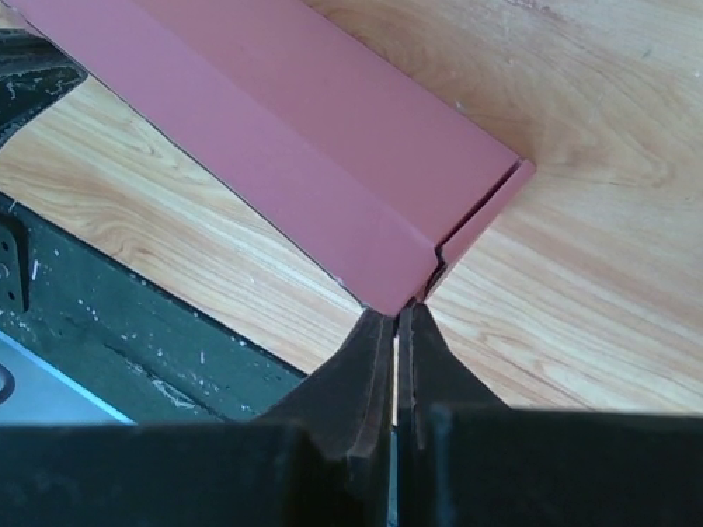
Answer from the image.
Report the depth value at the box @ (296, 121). 15.6 cm
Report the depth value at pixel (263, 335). 31.6 cm
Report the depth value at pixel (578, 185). 19.9 cm
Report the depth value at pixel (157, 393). 38.0 cm
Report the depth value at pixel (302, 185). 14.7 cm
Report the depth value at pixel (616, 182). 19.2 cm
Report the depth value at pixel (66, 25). 15.8 cm
